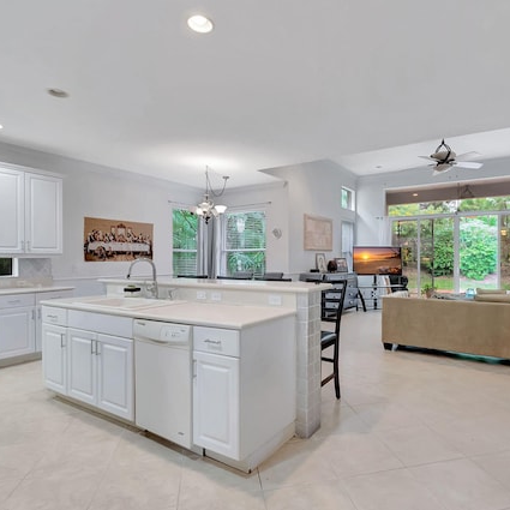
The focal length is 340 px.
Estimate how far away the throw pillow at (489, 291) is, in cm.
437.1
